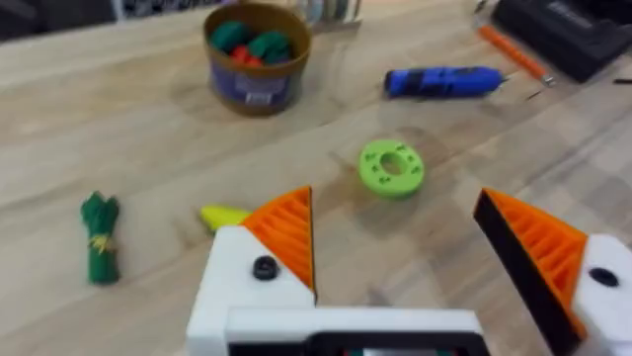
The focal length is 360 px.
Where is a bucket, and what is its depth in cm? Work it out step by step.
Position in the image: (255, 89)
Edge pixels: (208, 58), (307, 58)
Size in pixels = 307 - 208 = 99 px
Real size ~ 12.4 cm
Distance from the camera = focal length * real size / size in pixels = 360 * 12.4 / 99 = 45.1 cm
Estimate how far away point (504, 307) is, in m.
0.421
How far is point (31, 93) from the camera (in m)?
0.478
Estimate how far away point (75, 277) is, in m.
0.363
